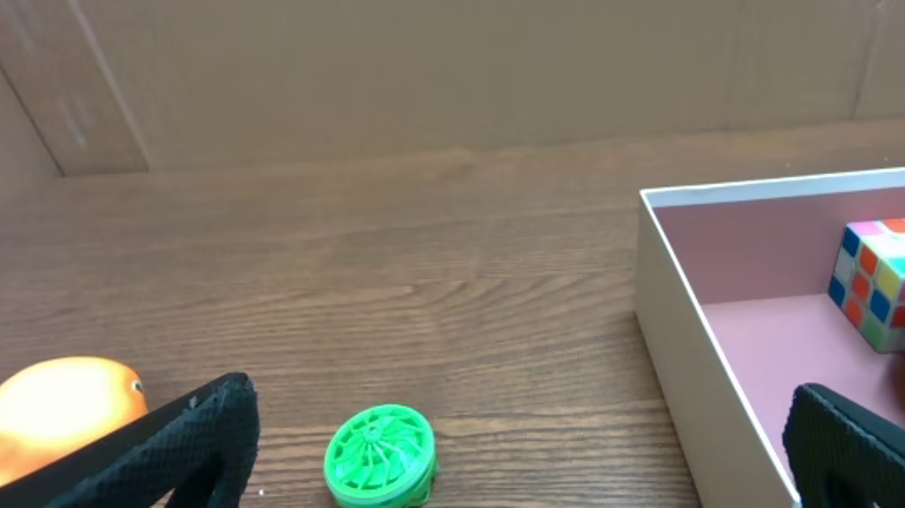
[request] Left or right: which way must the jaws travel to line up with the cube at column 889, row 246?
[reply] Right
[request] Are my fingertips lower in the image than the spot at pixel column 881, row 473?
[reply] No
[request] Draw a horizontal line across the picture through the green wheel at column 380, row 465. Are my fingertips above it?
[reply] Yes
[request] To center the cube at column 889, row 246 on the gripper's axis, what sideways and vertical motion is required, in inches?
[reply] Right: 8.3 inches, down: 3.3 inches
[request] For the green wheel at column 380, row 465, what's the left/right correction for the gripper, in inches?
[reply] Left: 2.6 inches
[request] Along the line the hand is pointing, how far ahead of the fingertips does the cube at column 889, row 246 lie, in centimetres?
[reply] About 19.9 centimetres
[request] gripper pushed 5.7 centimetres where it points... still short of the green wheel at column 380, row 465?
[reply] Yes
